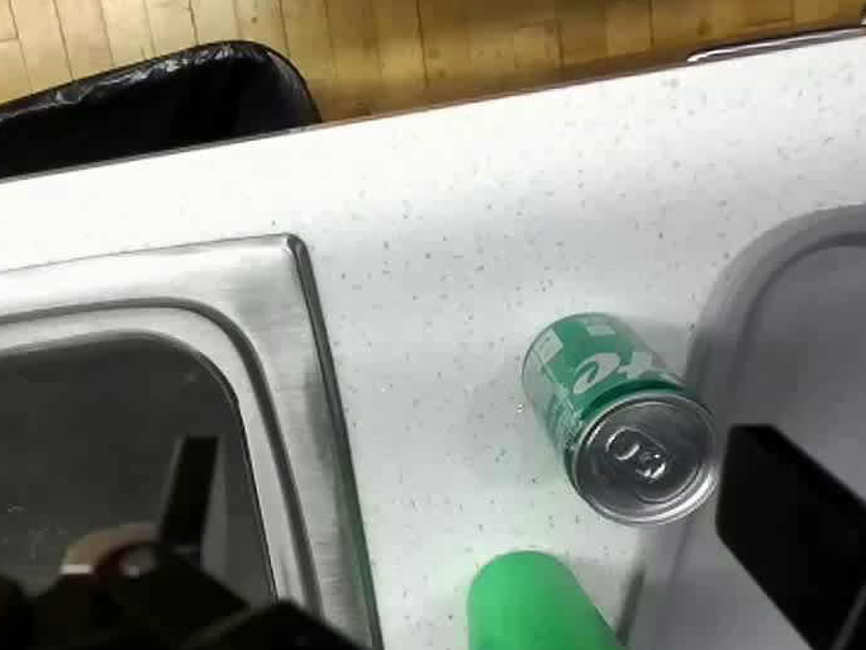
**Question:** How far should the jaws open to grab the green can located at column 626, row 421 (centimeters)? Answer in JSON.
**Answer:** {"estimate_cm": 5.3}

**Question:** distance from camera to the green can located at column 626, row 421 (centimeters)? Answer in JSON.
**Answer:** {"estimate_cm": 33.8}

